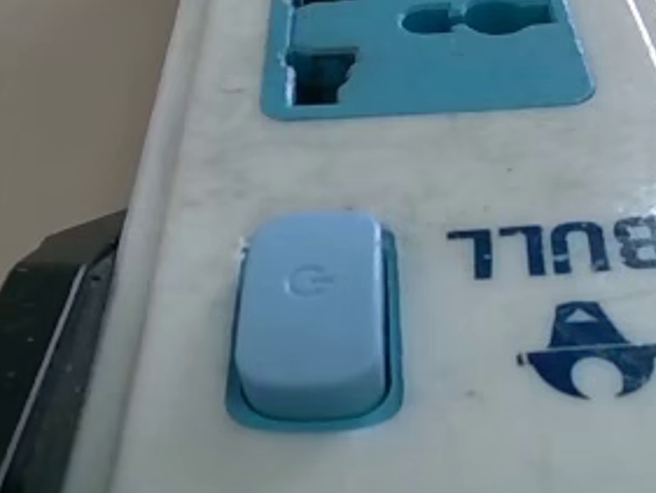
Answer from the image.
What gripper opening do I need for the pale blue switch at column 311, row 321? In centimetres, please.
1.0 centimetres

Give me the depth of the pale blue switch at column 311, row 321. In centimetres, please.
6.4 centimetres

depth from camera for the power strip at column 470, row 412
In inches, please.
2.5 inches

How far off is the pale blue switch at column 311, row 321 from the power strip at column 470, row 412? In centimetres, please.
1.2 centimetres

